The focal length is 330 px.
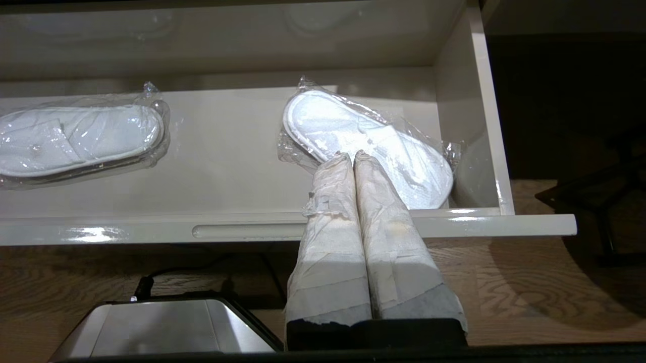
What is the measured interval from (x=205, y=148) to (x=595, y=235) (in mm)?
1345

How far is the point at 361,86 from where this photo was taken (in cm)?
57.1

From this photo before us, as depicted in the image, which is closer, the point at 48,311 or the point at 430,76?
the point at 430,76

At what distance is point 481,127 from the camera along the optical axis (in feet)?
1.34

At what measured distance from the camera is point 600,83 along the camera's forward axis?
1.27 metres

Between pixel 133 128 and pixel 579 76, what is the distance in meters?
1.55

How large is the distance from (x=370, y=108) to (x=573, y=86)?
117.0 centimetres

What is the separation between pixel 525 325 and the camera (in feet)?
3.59

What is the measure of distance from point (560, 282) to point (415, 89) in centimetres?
101.4

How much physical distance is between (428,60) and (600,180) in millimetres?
881

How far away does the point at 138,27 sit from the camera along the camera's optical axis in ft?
1.53

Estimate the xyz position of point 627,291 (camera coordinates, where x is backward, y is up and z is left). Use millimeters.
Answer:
(-1112, -377, -1044)

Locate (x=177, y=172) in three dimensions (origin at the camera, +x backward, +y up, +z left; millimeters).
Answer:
(-582, 18, 265)

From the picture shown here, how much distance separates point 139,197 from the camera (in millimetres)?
576

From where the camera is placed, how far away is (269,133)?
0.59 metres

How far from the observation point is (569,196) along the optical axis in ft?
3.78

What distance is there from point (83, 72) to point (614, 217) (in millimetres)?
1641

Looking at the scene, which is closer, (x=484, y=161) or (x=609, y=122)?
(x=484, y=161)

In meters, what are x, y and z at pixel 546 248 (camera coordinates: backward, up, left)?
(-1.149, -0.236, -0.792)

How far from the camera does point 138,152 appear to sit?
56.3 centimetres

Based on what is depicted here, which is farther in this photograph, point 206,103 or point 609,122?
point 609,122

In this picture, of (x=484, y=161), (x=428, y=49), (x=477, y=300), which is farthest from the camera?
(x=477, y=300)

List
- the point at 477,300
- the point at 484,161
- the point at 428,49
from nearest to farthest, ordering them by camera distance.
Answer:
the point at 484,161, the point at 428,49, the point at 477,300
